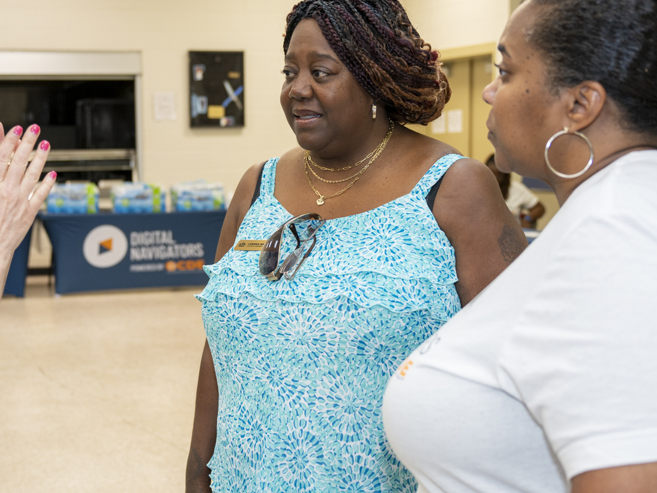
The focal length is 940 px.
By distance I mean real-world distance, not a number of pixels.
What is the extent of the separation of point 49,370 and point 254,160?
521cm

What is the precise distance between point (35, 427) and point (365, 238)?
364 cm

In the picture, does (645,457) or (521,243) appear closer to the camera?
(645,457)

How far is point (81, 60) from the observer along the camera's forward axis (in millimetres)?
9828

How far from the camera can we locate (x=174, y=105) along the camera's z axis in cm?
1030

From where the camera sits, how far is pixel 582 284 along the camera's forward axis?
2.86 feet

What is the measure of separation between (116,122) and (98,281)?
8.90ft

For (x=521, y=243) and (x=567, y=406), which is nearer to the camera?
(x=567, y=406)

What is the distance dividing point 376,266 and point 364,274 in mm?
23

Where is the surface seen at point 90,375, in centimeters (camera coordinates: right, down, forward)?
(-144, 78, 561)

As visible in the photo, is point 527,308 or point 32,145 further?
point 32,145

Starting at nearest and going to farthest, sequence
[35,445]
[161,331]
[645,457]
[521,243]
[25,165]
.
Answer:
1. [645,457]
2. [25,165]
3. [521,243]
4. [35,445]
5. [161,331]

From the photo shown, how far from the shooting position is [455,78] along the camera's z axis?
426 inches

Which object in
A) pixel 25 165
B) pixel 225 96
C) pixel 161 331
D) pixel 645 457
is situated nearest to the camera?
pixel 645 457

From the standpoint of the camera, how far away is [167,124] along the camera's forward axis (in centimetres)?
1028

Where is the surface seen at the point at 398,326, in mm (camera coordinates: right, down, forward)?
(102, 118, 1417)

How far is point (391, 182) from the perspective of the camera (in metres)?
1.57

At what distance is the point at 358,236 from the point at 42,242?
326 inches

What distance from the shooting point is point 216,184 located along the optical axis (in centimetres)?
892

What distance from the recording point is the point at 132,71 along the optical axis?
10.1m

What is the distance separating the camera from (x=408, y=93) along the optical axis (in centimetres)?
162

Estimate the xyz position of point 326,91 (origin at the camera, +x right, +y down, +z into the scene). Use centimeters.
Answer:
(0, -26, 160)

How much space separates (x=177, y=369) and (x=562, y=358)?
505 cm
